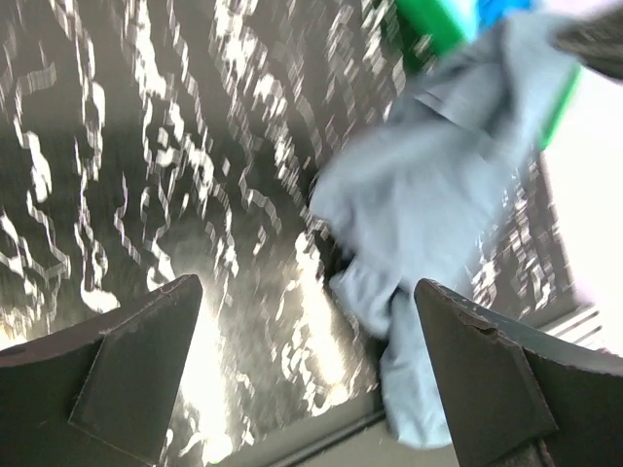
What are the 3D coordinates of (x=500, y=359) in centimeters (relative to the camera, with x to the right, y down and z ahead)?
(4.2, 2.7, 8.4)

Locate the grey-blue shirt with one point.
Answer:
(438, 186)

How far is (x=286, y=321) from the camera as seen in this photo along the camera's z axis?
42.6 centimetres

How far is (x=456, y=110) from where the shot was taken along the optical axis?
326mm

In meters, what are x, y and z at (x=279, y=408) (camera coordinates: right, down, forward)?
(-0.036, 0.185, 0.409)

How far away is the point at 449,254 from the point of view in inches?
16.37

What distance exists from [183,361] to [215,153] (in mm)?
318

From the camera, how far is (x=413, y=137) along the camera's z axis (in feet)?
1.19

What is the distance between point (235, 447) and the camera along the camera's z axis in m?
0.38

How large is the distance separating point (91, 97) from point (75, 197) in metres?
0.10

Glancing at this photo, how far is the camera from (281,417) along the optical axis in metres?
0.41

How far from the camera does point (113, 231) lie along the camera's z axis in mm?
353

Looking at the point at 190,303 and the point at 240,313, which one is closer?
the point at 190,303

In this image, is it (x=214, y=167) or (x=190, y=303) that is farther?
(x=214, y=167)

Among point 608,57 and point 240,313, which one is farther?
point 240,313

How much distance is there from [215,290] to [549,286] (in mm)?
617

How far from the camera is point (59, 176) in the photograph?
337mm

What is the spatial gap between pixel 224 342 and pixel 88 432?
0.32 metres
